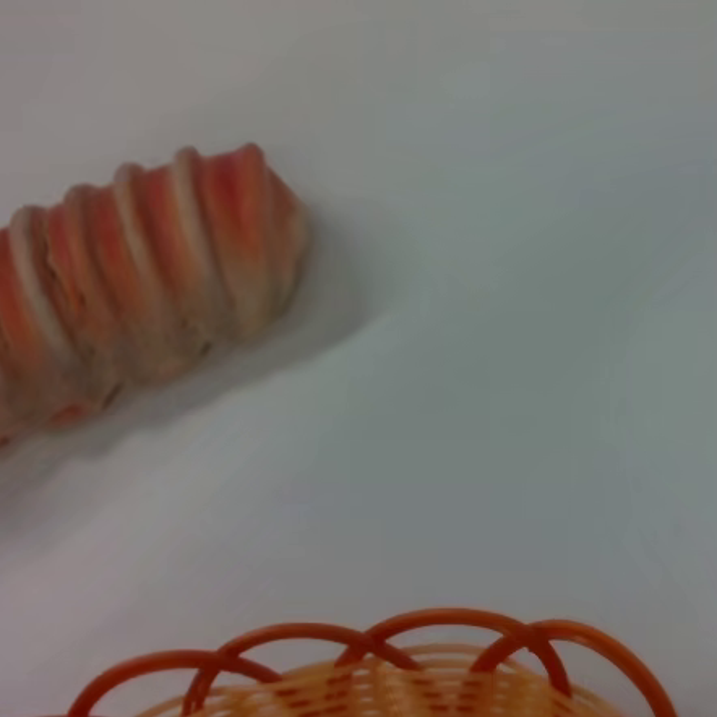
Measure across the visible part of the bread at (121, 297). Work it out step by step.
Physical size ~ 6.1 cm
Opposite edges: (76, 187), (157, 385)
Size in pixels = sqrt((157 - 76)**2 + (385 - 187)**2) = 214 px
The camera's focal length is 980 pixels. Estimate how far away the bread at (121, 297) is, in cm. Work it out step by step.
Depth = focal length * physical size / size in pixels = 980 * 6.1 / 214 = 27.9 cm
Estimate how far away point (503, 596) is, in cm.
24.3
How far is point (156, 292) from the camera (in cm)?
26.8
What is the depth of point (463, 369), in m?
0.277
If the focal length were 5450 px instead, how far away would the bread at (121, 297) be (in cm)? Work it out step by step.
Depth = focal length * physical size / size in pixels = 5450 * 6.1 / 214 = 155.4 cm
